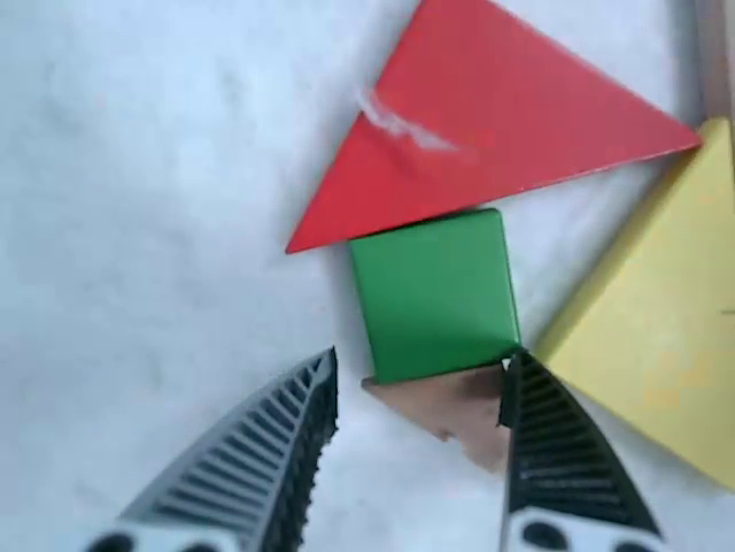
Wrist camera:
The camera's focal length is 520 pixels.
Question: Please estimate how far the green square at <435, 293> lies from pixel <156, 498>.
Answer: 68 mm

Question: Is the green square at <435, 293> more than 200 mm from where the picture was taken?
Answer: no

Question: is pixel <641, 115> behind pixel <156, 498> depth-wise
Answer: yes

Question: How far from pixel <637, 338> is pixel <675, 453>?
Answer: 32 mm

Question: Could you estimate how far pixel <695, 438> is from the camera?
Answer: 125 mm

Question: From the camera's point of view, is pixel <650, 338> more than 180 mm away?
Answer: no

